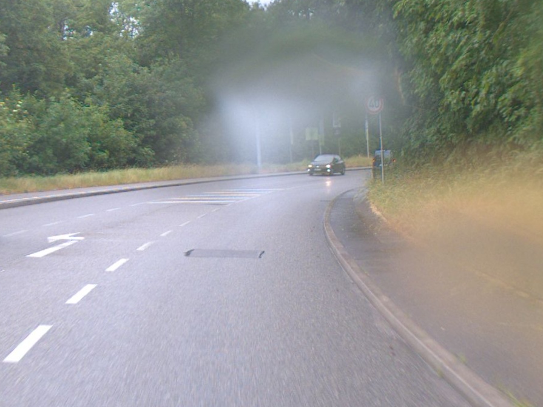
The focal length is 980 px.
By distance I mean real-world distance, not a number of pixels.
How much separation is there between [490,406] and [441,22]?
1403cm

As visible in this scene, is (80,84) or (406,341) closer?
(406,341)

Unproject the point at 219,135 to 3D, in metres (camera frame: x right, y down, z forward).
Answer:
(-3.97, -4.99, 75.16)

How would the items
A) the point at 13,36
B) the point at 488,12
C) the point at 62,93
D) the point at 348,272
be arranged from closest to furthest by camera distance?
the point at 348,272, the point at 488,12, the point at 13,36, the point at 62,93

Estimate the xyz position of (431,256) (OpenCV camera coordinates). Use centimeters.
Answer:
(220, 70, 1379)

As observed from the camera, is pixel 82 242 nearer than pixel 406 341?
No

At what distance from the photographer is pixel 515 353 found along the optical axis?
7469 millimetres

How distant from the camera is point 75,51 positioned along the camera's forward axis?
69.0 m

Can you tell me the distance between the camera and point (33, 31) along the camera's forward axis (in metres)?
61.3

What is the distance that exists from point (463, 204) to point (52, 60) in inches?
1958

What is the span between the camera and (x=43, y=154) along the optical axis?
5282 centimetres

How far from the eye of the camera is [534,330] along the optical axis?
8.11 meters

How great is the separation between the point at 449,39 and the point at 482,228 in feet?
20.7

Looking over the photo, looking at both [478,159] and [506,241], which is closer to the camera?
[506,241]

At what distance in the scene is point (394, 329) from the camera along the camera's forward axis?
9.20 meters

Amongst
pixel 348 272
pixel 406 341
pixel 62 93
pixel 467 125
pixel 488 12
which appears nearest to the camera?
pixel 406 341

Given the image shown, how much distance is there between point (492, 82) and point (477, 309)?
30.5ft

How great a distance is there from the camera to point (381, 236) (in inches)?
709

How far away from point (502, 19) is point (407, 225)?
160 inches

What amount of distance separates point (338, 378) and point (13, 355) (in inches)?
99.3

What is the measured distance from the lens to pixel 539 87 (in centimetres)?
1374

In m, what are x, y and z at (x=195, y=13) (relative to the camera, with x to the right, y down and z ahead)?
(-5.74, -13.74, 73.63)

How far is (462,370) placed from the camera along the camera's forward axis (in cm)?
697
